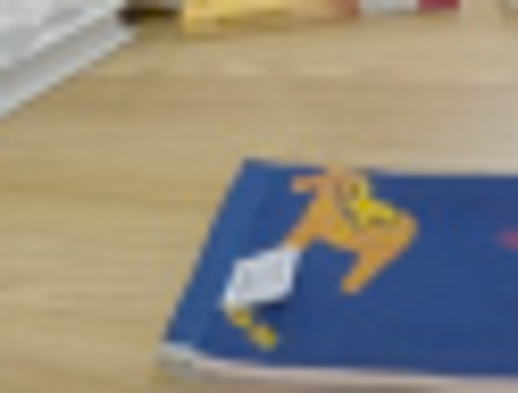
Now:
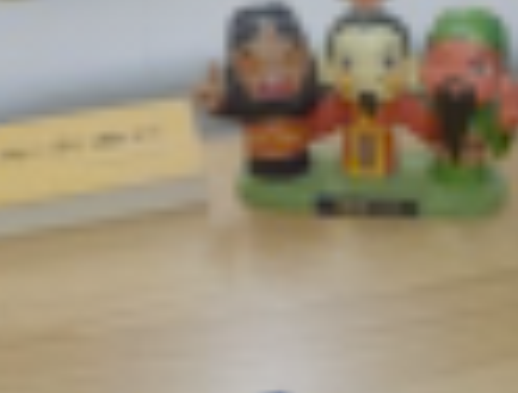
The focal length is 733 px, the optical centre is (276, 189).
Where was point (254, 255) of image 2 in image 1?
out of view
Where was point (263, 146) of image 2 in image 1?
out of view
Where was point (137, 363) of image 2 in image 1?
out of view
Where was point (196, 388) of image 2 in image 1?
out of view
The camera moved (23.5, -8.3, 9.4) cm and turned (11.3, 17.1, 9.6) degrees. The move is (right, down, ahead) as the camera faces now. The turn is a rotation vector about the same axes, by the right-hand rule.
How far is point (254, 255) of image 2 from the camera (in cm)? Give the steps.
Match in image 1: out of view, so can't triangulate
Depth by eye ≈ 43.9 cm
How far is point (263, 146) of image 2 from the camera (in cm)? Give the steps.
Match in image 1: out of view, so can't triangulate
Depth by eye ≈ 47.6 cm
